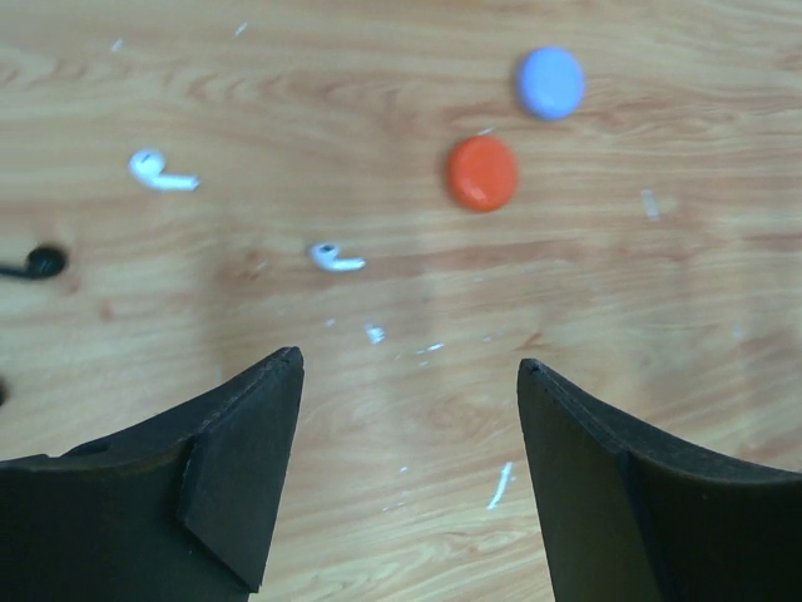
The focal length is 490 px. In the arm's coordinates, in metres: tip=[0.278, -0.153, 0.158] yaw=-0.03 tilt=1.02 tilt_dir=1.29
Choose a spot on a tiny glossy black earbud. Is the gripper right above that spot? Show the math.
Tiny glossy black earbud: pixel (45, 262)
Spot straight below the gripper: (314, 357)
Gap right in the picture ≈ -0.133 m
Gap up in the picture ≈ 0.043 m
Picture right, in the arm's axes = (cos(yaw), sin(yaw)) = (cos(-0.03), sin(-0.03)) = (1.000, -0.030)
Picture up, in the arm's axes = (-sin(yaw), cos(yaw)) = (0.030, 1.000)
Move = gap right × picture right + gap up × picture up = -0.133 × (1.000, -0.030) + 0.043 × (0.030, 1.000) = (-0.132, 0.047) m
Goal = tip + move = (0.278, -0.153) + (-0.132, 0.047) = (0.146, -0.106) m
Length of the move = √((-0.132)² + 0.047²) = 0.140 m
Lined up (within 0.02 m)? 0.140 ≥ 0.02, so no
